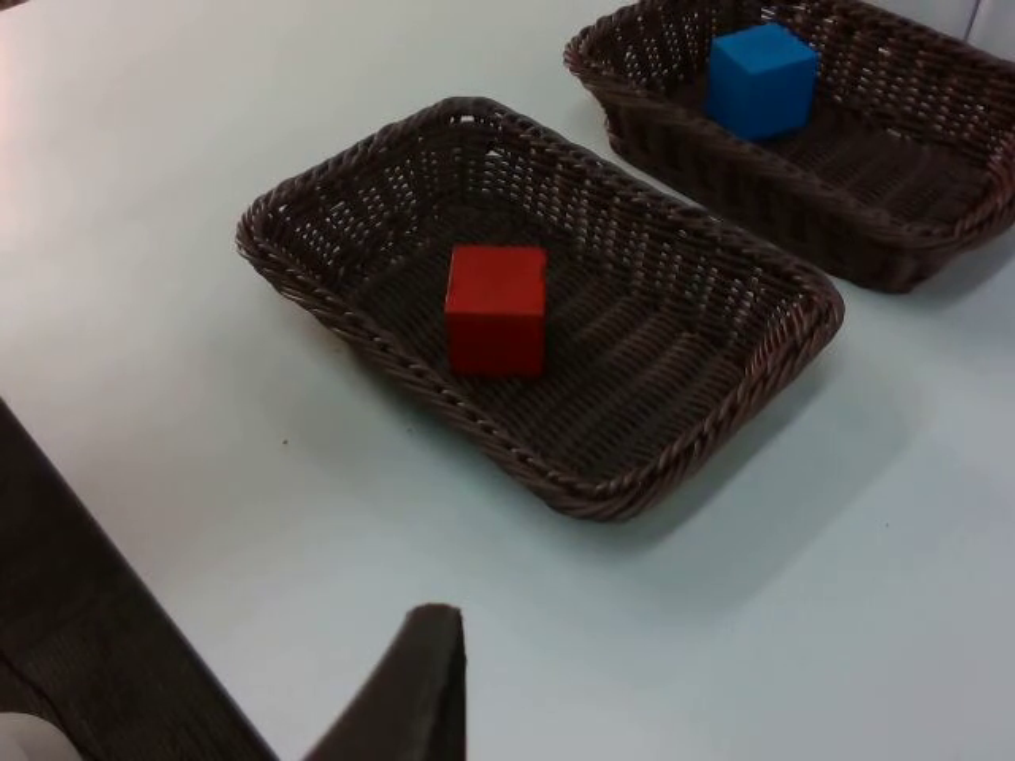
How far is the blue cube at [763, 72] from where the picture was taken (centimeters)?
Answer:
Approximately 60.0 cm.
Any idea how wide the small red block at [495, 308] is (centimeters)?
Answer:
Approximately 4.9 cm.
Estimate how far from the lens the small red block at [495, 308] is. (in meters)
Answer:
Approximately 0.479 m.
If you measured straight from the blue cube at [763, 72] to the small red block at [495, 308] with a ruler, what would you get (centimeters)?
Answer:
Approximately 25.7 cm.
